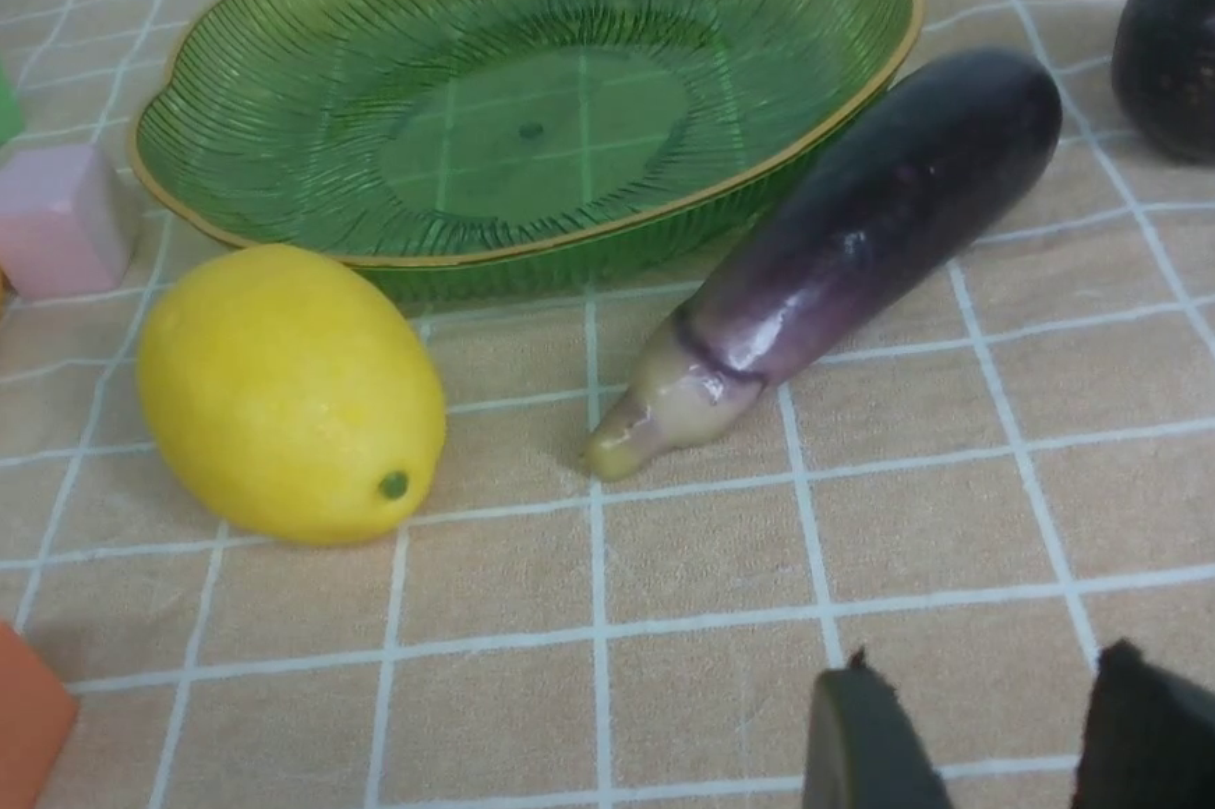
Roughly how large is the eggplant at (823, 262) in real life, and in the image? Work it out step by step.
Real size ≈ 15.5 cm
Endpoints: (596, 466), (1042, 67)
Size in the image = √((1042 - 596)² + (466 - 67)²) = 598 px
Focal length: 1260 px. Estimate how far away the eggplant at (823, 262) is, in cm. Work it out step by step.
Distance = focal length × real size / size in the image = 1260 × 15.5 / 598 = 32.7 cm
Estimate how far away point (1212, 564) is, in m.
0.255
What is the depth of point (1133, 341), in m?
0.303
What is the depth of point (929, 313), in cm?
32.5
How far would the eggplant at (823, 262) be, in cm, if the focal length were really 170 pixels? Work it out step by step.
Distance = focal length × real size / size in the image = 170 × 15.5 / 598 = 4.4 cm
